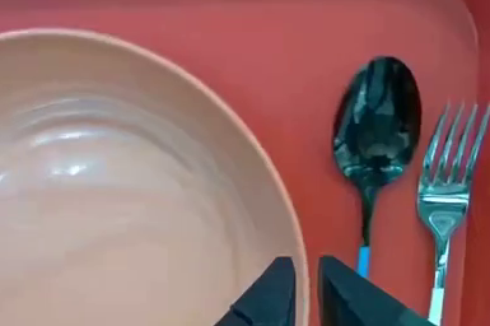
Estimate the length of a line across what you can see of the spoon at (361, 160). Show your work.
Physical size ~ 3.6 cm
Edges: (333, 149), (400, 175)
Size in the image = sqrt((400 - 333)**2 + (175 - 149)**2) = 72 px
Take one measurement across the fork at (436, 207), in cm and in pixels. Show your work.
Physical size ~ 2.4 cm
Edges: (418, 203), (465, 214)
Size in the image = sqrt((465 - 418)**2 + (214 - 203)**2) = 48 px
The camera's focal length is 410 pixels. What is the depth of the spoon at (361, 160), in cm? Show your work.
Distance = focal length * physical size / size in the image = 410 * 3.6 / 72 = 20.5 cm
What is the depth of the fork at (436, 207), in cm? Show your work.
Distance = focal length * physical size / size in the image = 410 * 2.4 / 48 = 20.5 cm
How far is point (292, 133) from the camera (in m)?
0.217
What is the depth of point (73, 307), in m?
0.244
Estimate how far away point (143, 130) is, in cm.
21.6
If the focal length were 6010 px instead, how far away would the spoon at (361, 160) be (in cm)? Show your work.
Distance = focal length * physical size / size in the image = 6010 * 3.6 / 72 = 300.5 cm
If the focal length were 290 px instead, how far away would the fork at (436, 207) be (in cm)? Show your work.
Distance = focal length * physical size / size in the image = 290 * 2.4 / 48 = 14.5 cm
